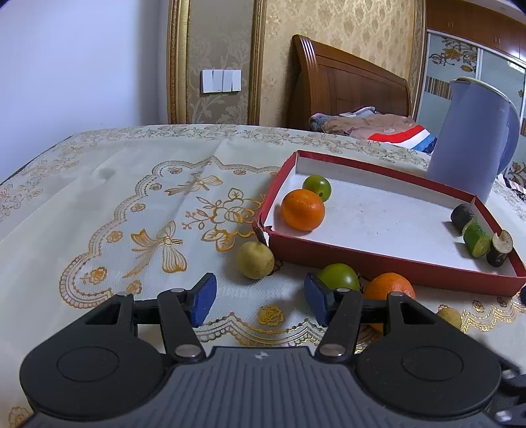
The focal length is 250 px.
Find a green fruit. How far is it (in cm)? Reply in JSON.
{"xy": [318, 184], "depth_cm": 27.2}
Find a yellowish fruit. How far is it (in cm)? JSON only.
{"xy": [254, 260], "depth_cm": 17.9}
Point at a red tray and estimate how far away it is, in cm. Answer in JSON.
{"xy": [386, 220], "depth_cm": 27.0}
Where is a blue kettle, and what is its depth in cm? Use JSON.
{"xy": [464, 165], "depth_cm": 31.6}
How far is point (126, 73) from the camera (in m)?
0.644
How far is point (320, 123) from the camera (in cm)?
104.9
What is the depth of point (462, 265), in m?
0.206
